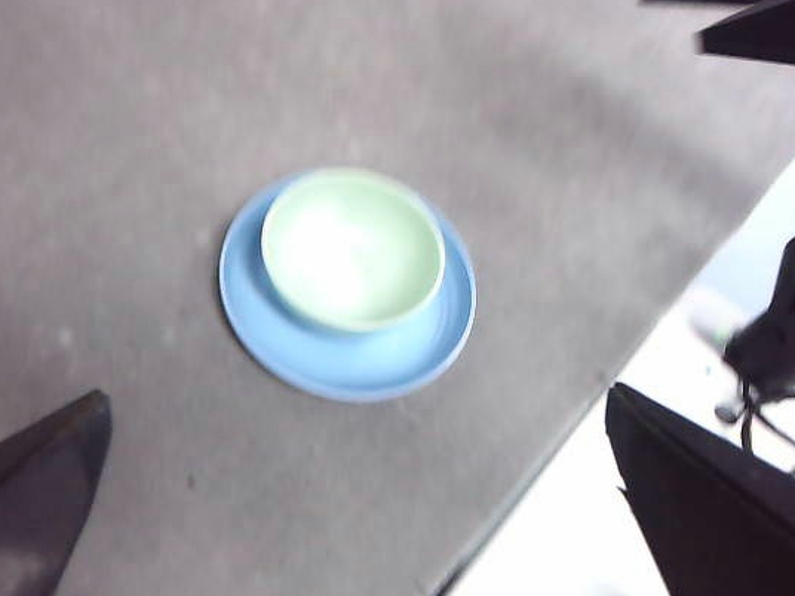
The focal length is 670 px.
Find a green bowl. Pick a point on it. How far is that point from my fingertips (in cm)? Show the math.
Where the fingertips would meet: at (366, 405), depth ≈ 12.3 cm
Green bowl: at (352, 239), depth ≈ 55.6 cm
Forward = object depth − fingertip depth = 55.6 − 12.3 = 43.3 cm
Right of the fingertips ≈ -0.9 cm
Down from the fingertips ≈ -3.3 cm
Distance = √(forward² + right² + down²) = √(43.3² + (-0.9)² + (-3.3)²) = 43.4 cm
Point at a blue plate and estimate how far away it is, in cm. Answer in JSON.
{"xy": [387, 362], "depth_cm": 50.3}
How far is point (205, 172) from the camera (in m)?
0.58
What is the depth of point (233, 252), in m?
0.52
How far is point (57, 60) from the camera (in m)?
0.62
